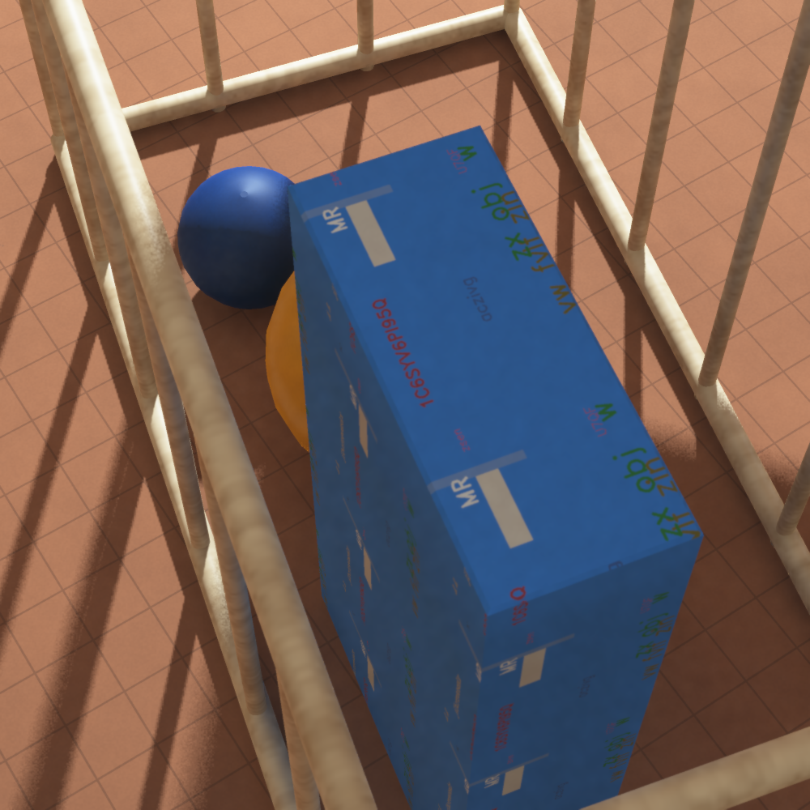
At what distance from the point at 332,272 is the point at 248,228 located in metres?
0.179

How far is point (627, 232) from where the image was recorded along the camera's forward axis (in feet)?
1.697

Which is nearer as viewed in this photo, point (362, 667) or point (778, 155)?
point (778, 155)

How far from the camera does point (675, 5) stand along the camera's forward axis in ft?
1.410

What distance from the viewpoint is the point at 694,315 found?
51.3 cm

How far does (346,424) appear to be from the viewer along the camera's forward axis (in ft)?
1.120

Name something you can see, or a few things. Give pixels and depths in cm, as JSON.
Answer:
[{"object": "box", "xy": [478, 487], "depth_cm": 28.6}]

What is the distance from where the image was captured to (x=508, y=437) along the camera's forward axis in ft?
0.954

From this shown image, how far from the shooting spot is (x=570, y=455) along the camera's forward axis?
289 mm

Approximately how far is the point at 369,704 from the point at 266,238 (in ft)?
0.420

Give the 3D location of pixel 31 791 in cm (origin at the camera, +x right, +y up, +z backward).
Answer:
(-9.2, -9.5, -44.1)

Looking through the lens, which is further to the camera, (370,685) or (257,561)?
(370,685)

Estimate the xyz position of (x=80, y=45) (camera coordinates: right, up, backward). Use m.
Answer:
(-0.062, 0.069, -0.344)

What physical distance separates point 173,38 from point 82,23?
0.222m

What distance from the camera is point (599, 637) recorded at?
30.3 cm

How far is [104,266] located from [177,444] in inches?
4.31

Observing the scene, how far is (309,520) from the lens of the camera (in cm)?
47.9

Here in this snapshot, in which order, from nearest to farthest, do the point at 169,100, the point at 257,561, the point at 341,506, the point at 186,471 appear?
the point at 257,561
the point at 341,506
the point at 186,471
the point at 169,100
